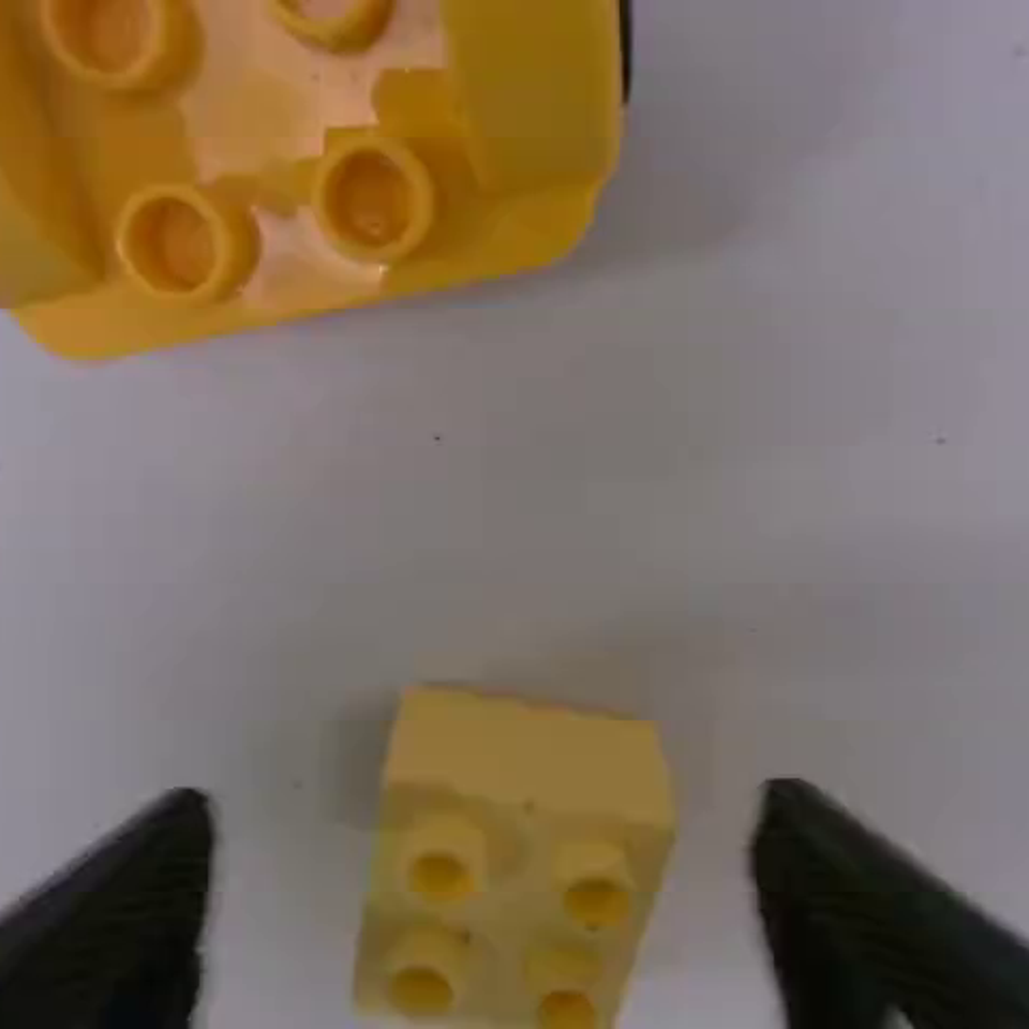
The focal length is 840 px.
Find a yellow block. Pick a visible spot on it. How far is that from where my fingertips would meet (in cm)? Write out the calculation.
Where the fingertips would meet: at (491, 832), depth ≈ 9.5 cm
Yellow block: at (522, 753), depth ≈ 9.5 cm
Ahead = object depth − fingertip depth = 9.5 − 9.5 = 0.0 cm
Right of the fingertips ≈ 0.3 cm
Down from the fingertips ≈ -0.9 cm
Total distance = √(ahead² + right² + down²) = √(0.0² + 0.3² + (-0.9)²) = 0.9 cm
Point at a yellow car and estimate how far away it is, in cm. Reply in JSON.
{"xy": [301, 271], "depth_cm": 6.8}
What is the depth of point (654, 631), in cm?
10.3
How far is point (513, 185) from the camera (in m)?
0.064
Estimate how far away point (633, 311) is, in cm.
8.9
